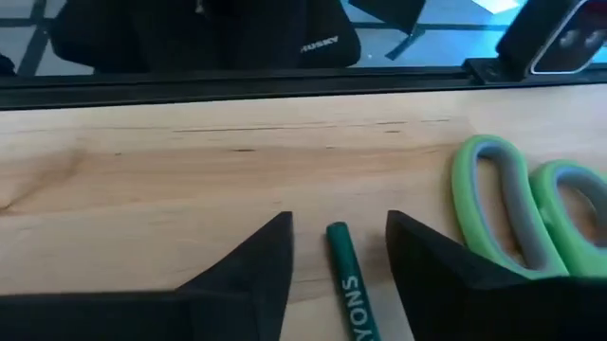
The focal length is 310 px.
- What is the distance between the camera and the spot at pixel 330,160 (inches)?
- Estimated at 4.8 in.
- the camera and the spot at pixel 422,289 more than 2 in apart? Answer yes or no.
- Yes.
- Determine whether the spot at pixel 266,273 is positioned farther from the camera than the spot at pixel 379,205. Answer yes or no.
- No.
